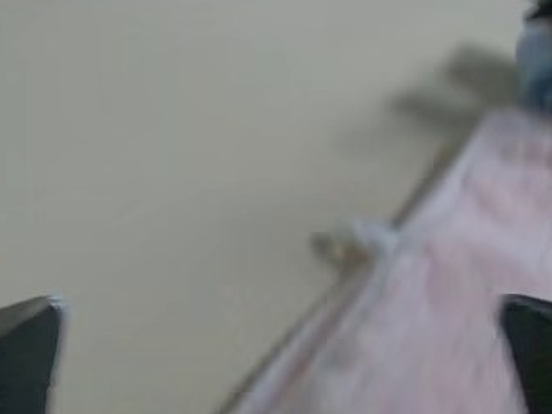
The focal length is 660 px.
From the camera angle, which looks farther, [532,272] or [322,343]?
[532,272]

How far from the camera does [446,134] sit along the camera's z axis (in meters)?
0.430

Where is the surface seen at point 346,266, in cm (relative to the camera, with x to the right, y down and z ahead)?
(2.9, 2.6, 28.4)

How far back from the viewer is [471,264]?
30.0 cm

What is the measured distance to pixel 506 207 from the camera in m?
0.353

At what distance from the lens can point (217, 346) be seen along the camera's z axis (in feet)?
0.741

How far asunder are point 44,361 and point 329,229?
0.223 metres

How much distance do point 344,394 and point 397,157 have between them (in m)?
0.196

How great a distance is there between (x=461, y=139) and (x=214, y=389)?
0.278 meters

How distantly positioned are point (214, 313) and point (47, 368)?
149 millimetres

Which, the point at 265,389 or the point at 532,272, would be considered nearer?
the point at 265,389

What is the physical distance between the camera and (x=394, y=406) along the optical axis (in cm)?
21.9

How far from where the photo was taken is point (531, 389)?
96 mm

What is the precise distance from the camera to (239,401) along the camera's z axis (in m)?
0.208

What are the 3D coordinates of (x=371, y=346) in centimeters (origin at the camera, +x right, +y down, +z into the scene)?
(3.4, 5.1, 24.1)

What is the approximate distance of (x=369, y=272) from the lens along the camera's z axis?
27.7 centimetres

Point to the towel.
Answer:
(471, 408)
